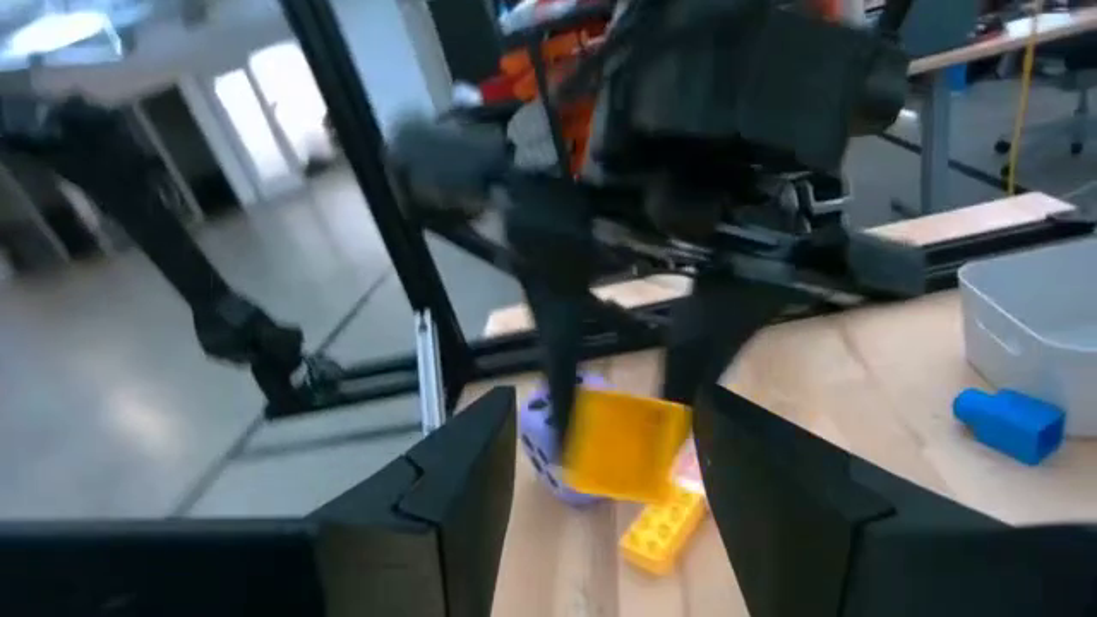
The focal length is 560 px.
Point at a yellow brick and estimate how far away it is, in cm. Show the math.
Location: (664, 525)
Edges: (638, 566), (684, 490)
Apparent size = sqrt((684 - 638)^2 + (566 - 490)^2) = 89 px
Real size: about 6.5 cm
Distance = focal length * real size / apparent size = 560 * 6.5 / 89 = 40.9 cm
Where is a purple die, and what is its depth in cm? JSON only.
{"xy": [535, 427], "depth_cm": 44.2}
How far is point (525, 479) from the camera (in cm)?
50.8
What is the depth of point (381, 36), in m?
4.82
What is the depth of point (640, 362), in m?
0.62
